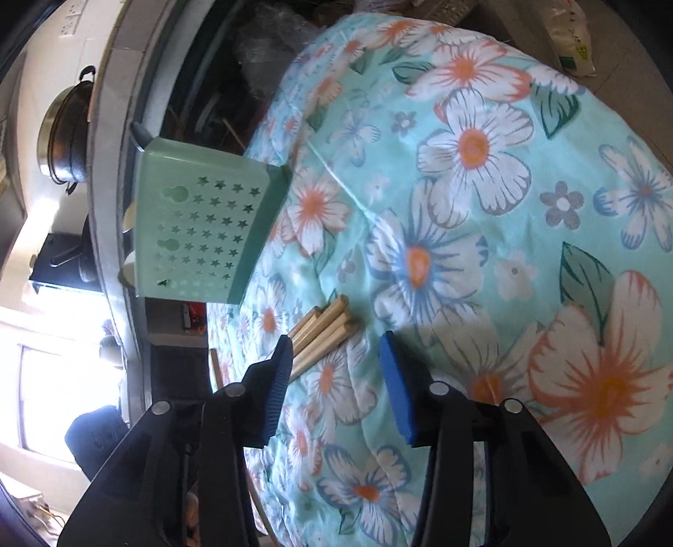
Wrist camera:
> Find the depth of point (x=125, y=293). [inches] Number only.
20.1
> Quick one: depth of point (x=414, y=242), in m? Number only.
0.114
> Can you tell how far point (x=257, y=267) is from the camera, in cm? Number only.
24.3
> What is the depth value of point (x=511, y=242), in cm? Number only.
7.9
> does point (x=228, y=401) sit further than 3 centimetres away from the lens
yep
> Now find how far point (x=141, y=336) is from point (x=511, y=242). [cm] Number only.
106.4
